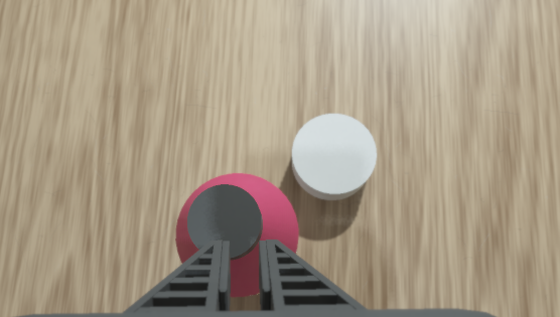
Query: the depth at the point at (474, 142) in cm? No need to be exact.
Result: 36
Query: In the actual world, the point at (45, 94) is how far from the cap seen at (333, 156) in cm? No need to be exact.
Result: 23
Query: I'm trying to figure out if the bottle seen at (237, 223) or the cap seen at (333, 156) is closer to the camera. Which?
Result: bottle
Query: Could you estimate how far the point at (403, 256) is from the camera in cm? No need to be exact.
Result: 33
Query: In this picture, how far from the camera is the point at (45, 94) in cm? No need to be exact.
Result: 37
Query: Would you say the point at (96, 124) sits under 24 centimetres away from the camera? Return a boolean.
Result: False
Query: For this image, determine the depth of the point at (278, 147). (Unit: cm) No need to be exact.
Result: 36
Query: What's the range from the camera to the point at (149, 164) in cm? No need to be exact.
Result: 35
